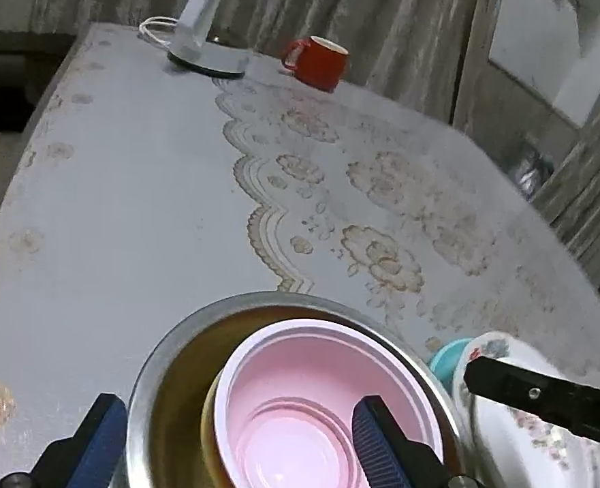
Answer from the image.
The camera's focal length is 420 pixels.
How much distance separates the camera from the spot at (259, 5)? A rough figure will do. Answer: 167 centimeters
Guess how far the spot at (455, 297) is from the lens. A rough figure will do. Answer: 41 centimeters
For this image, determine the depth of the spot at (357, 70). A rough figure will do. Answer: 197 centimeters
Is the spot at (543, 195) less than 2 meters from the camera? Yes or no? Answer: no
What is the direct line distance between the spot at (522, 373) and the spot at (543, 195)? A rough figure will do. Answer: 281 centimeters
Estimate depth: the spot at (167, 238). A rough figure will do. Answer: 30 centimeters
